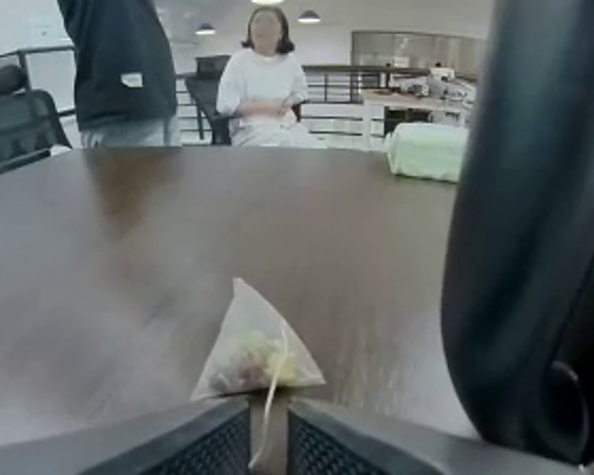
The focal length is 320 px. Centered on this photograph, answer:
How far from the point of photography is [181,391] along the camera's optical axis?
0.455 feet

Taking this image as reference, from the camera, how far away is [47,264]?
9.12 inches

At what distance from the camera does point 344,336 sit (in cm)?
17.5

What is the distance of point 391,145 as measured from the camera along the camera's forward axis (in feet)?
1.389

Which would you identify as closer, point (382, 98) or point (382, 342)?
point (382, 342)

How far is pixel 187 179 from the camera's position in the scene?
0.431m

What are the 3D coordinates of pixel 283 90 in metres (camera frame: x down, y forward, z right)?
(-0.862, 1.782, -0.074)

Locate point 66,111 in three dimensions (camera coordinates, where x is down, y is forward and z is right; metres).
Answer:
(-0.830, 1.707, -1.469)

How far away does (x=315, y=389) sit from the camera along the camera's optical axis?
145 millimetres

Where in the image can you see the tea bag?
(257, 342)

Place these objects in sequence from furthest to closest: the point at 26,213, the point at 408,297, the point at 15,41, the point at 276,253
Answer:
the point at 15,41
the point at 26,213
the point at 276,253
the point at 408,297

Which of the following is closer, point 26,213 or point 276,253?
point 276,253

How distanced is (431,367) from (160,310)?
0.163m

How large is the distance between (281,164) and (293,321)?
346 millimetres

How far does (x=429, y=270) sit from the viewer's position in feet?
0.768

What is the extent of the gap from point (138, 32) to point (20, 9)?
280.6 cm

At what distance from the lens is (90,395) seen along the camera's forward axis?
5.10 inches

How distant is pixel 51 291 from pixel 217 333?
0.140 metres
